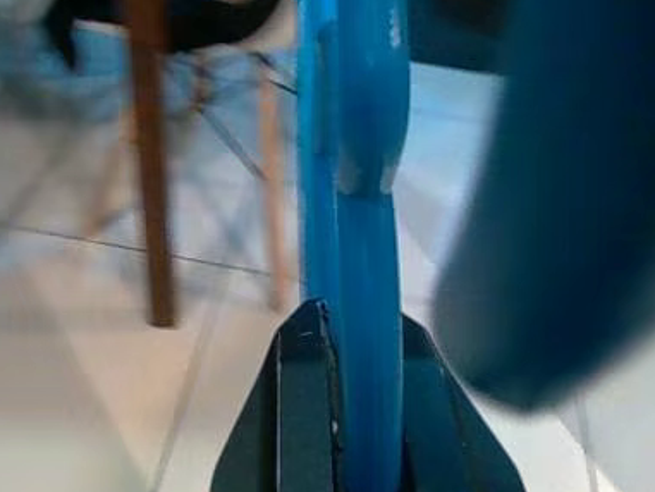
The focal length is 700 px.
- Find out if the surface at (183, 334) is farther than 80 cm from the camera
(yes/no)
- Yes
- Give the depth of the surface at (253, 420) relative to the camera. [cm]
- 7.9 cm
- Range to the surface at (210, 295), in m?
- 1.109 m
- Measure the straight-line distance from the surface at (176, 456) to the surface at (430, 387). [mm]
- 901 mm
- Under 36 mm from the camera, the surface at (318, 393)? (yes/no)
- No
